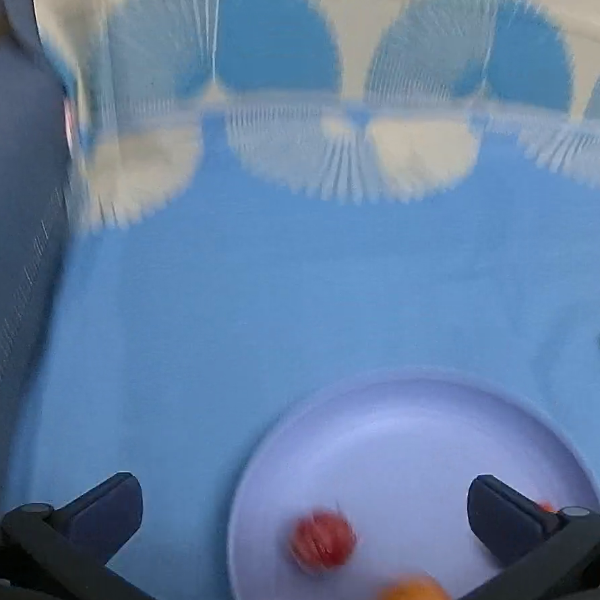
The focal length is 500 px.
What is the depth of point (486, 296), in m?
0.360
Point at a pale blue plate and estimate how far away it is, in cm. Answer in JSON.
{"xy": [411, 440], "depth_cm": 27.7}
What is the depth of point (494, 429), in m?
0.275
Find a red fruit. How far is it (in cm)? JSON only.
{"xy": [321, 539], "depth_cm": 22.5}
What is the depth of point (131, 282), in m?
0.371
